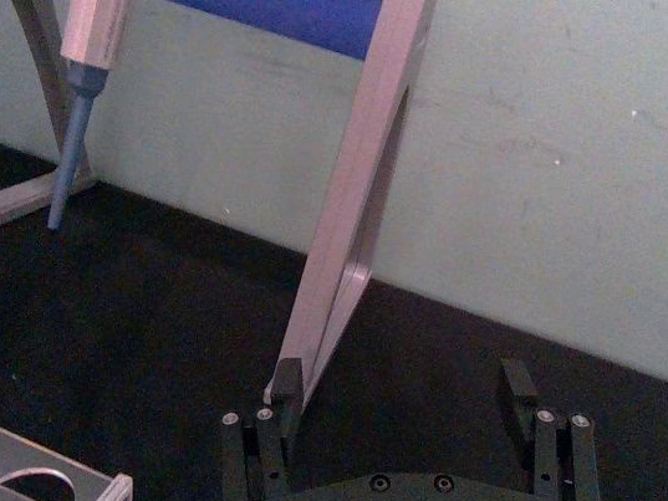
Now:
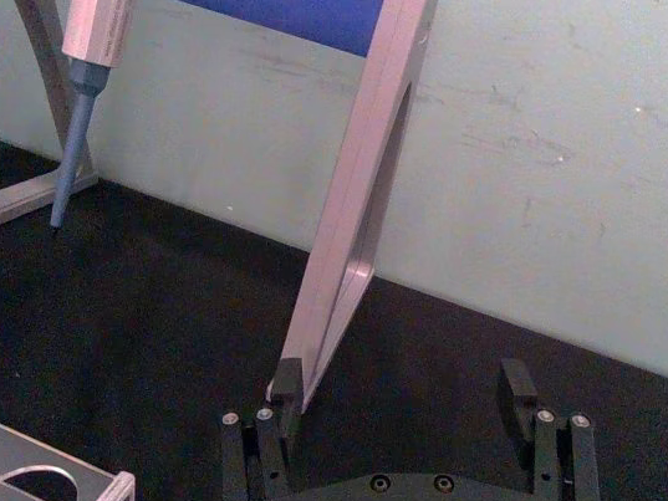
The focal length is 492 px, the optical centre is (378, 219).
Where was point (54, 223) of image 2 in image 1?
[51, 224]
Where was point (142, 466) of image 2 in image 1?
[139, 469]
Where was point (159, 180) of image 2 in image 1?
[157, 182]
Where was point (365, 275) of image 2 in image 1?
[362, 277]
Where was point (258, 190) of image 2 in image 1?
[255, 193]
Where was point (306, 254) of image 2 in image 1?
[304, 255]
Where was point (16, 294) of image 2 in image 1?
[13, 296]
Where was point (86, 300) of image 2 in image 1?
[83, 302]
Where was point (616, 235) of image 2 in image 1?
[612, 238]
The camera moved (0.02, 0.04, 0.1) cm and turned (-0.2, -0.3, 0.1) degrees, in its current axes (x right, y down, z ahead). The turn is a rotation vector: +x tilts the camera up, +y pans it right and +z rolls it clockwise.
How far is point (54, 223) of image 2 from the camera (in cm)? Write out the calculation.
In image 1: (51, 224)
Lens distortion: small
With the camera's turn undone = (51, 224) rotated by (0.2, 0.3, -0.1) degrees = (55, 223)
Disparity in x = 55 - 54 = 1 px, too small to triangulate
Estimated depth: about 28.8 cm
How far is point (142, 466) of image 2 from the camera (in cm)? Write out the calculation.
In image 1: (139, 469)
Lens distortion: small
With the camera's turn undone = (139, 469) rotated by (0.2, 0.3, -0.1) degrees = (143, 467)
Disparity in x = 143 - 142 = 1 px, too small to triangulate
Estimated depth: about 25.2 cm
